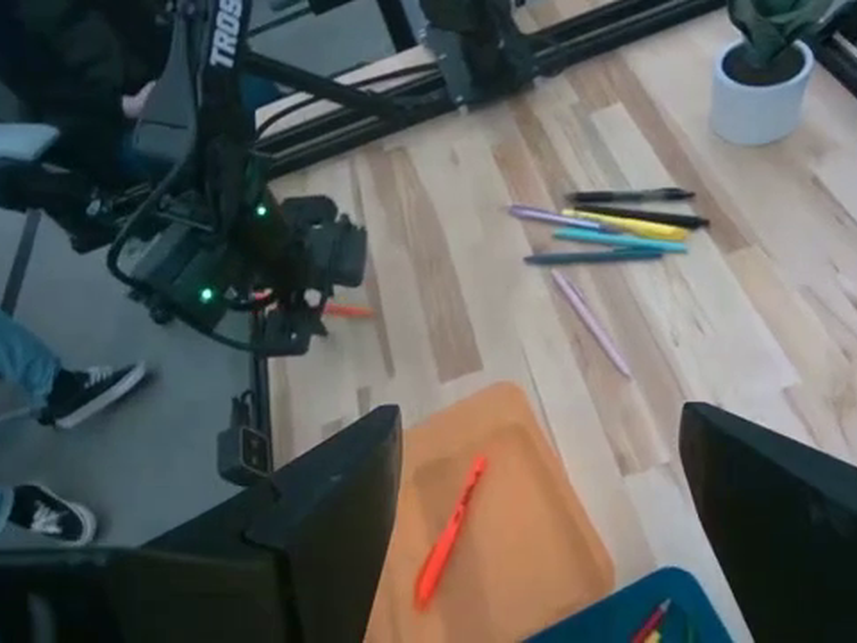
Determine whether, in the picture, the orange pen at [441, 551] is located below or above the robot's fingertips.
below
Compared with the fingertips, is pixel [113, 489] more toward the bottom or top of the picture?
bottom
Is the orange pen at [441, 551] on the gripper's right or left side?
left
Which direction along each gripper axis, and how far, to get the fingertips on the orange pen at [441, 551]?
4.6 cm left, then 29.5 cm down, then 29.5 cm forward
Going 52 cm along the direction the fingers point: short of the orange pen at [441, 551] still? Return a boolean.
false
